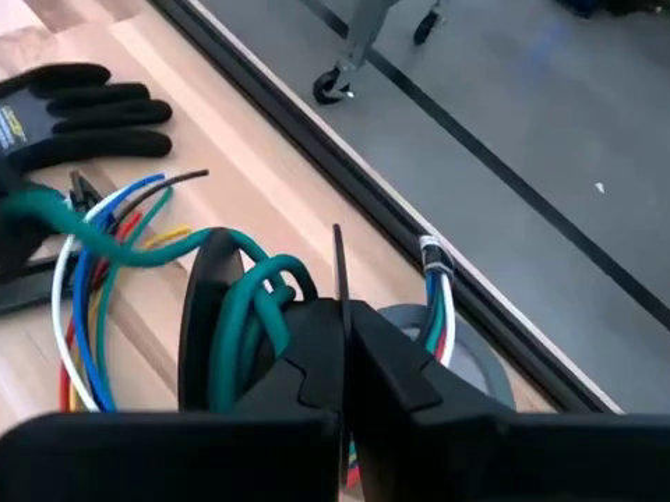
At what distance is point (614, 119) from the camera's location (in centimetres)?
197.1

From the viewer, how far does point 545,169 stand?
1702mm

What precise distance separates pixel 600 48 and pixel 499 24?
0.54 metres

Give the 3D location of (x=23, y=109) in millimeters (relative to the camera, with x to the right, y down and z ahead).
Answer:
(-235, -107, 317)

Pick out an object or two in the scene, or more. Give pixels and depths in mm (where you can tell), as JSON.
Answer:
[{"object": "glove", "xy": [62, 113], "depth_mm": 322}, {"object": "cords", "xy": [110, 265]}]

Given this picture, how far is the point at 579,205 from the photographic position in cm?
166.4

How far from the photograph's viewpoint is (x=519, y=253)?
4.851 ft

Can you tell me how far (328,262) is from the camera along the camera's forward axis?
348 millimetres

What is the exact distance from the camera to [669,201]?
1.81m

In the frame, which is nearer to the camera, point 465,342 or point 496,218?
point 465,342

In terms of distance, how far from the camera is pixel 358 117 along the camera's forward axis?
1.56 m

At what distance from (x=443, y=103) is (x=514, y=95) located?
0.35 meters

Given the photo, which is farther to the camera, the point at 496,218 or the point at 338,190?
the point at 496,218

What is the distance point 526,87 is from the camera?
6.266 feet

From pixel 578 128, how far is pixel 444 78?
0.58m

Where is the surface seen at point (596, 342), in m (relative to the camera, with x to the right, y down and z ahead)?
(0.772, 0.271, 1.402)

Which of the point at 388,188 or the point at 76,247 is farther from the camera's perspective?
the point at 388,188

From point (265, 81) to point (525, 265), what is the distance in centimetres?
126.6
